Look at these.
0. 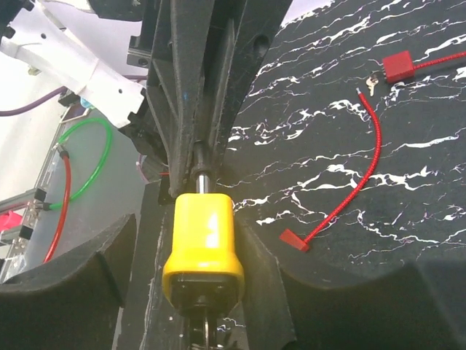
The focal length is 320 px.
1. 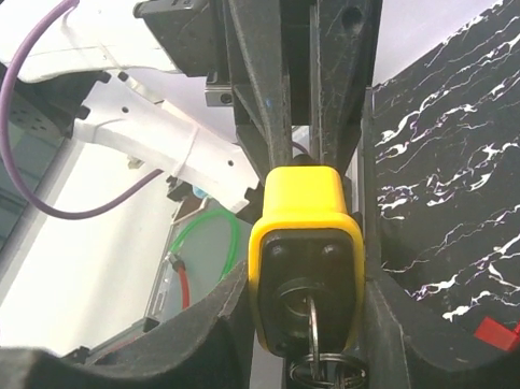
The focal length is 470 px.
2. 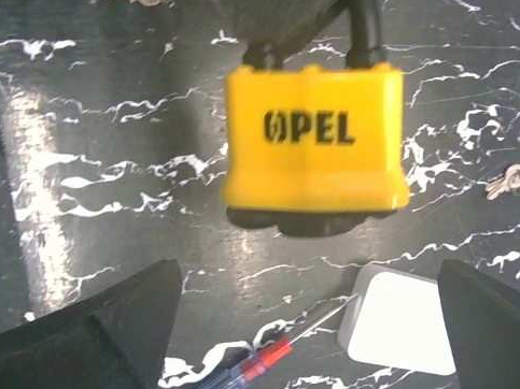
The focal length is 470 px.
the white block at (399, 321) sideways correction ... right: 0.066 meters
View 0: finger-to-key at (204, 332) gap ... 0.053 meters
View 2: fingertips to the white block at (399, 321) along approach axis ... 0.078 meters
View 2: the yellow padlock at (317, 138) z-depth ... 0.112 meters
